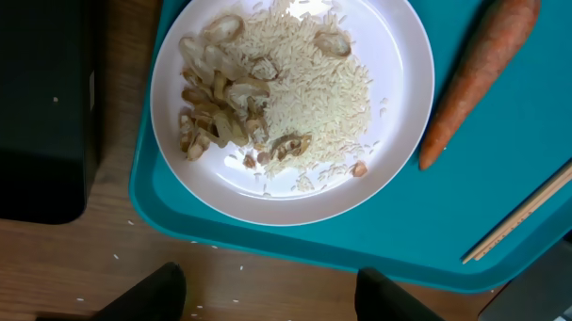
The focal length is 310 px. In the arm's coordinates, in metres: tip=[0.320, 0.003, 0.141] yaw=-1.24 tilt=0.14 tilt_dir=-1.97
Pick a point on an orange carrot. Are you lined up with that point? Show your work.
Orange carrot: pixel (510, 18)
Going straight down, the gripper lands at: (251, 123)
Offset right in the picture ≈ 0.154 m
Offset up in the picture ≈ 0.062 m
Picture right, in the arm's axes = (cos(yaw), sin(yaw)) = (cos(-1.24), sin(-1.24)) = (0.325, -0.946)
Picture up, in the arm's axes = (-sin(yaw), cos(yaw)) = (0.946, 0.325)
Move = offset right × picture right + offset up × picture up = 0.154 × (0.325, -0.946) + 0.062 × (0.946, 0.325) = (0.109, -0.126) m
Target = tip + move = (0.320, 0.003) + (0.109, -0.126) = (0.429, -0.123) m
Length of the move = √(0.109² + (-0.126)²) = 0.167 m
Lined up (within 0.02 m)? 0.167 ≥ 0.02, so no
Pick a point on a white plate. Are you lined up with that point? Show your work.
White plate: pixel (382, 24)
Going straight down, the gripper lands at: (251, 123)
Offset right in the picture ≈ 0.083 m
Offset up in the picture ≈ 0.058 m
Picture right, in the arm's axes = (cos(yaw), sin(yaw)) = (cos(-1.24), sin(-1.24)) = (0.325, -0.946)
Picture up, in the arm's axes = (-sin(yaw), cos(yaw)) = (0.946, 0.325)
Move = offset right × picture right + offset up × picture up = 0.083 × (0.325, -0.946) + 0.058 × (0.946, 0.325) = (0.082, -0.060) m
Target = tip + move = (0.320, 0.003) + (0.082, -0.060) = (0.402, -0.057) m
Length of the move = √(0.082² + (-0.060)²) = 0.102 m
Lined up (within 0.02 m)? 0.102 ≥ 0.02, so no
